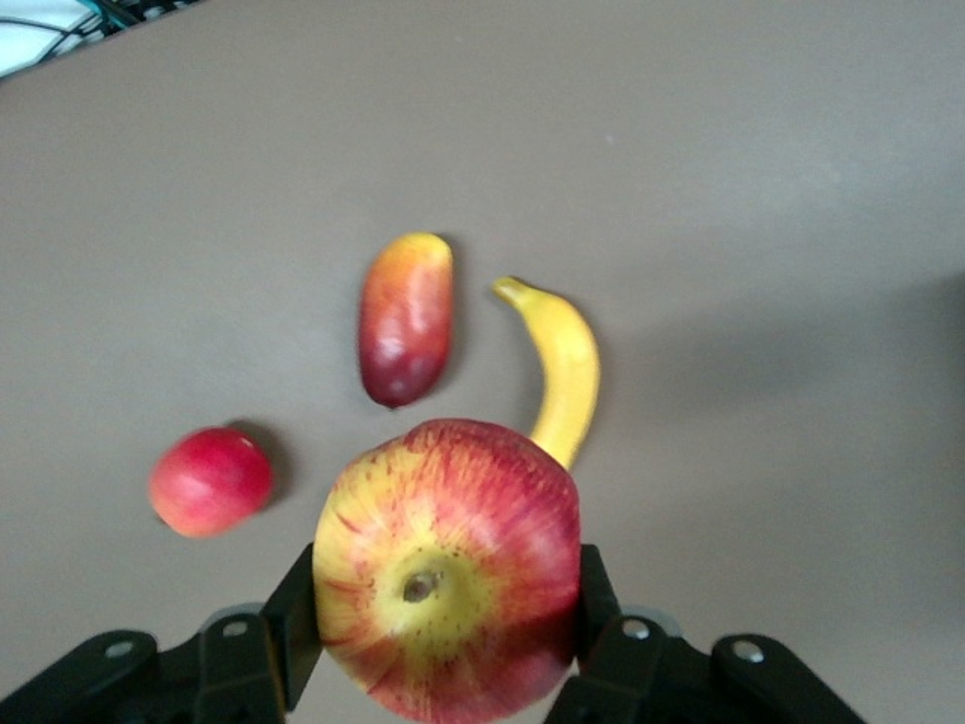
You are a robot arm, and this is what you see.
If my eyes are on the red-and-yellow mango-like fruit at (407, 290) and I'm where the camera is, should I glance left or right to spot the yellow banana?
right
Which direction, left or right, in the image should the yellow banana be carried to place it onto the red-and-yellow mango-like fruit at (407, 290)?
left
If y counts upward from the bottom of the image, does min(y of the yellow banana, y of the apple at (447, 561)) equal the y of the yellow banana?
no
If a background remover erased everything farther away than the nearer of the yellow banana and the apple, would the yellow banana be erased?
yes
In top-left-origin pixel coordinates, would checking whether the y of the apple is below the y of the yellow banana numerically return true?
no
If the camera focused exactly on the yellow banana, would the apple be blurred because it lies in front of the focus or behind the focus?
in front of the focus
